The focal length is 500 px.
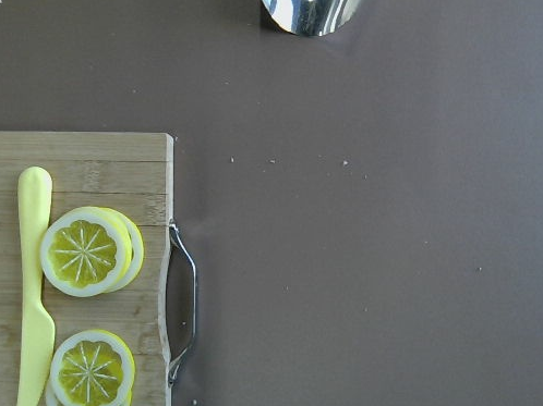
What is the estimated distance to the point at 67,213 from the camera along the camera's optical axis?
0.339m

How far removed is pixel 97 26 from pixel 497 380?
385 mm

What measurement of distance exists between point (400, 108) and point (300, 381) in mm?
209

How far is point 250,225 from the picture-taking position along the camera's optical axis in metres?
0.364

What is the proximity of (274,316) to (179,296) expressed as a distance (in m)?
0.070

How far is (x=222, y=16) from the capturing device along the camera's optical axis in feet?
1.213

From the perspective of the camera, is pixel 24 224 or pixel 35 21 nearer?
pixel 24 224

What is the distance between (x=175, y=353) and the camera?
361 mm

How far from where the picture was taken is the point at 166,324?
1.186 feet

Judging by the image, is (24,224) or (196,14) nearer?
(24,224)

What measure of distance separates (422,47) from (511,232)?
147 millimetres

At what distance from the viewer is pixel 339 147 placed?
0.364m

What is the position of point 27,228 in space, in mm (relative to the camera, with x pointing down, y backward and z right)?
(17, -342, -165)

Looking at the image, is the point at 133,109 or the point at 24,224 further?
the point at 133,109

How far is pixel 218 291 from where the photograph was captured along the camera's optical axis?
0.363m

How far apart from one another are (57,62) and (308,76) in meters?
0.183

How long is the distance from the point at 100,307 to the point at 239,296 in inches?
3.78

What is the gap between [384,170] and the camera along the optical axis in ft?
1.188

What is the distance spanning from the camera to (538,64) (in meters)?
0.361

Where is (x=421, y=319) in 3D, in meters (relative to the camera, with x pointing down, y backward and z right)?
(0.084, -0.357, 0.107)

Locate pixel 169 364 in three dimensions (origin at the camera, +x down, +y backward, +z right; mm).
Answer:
(114, -352, -72)
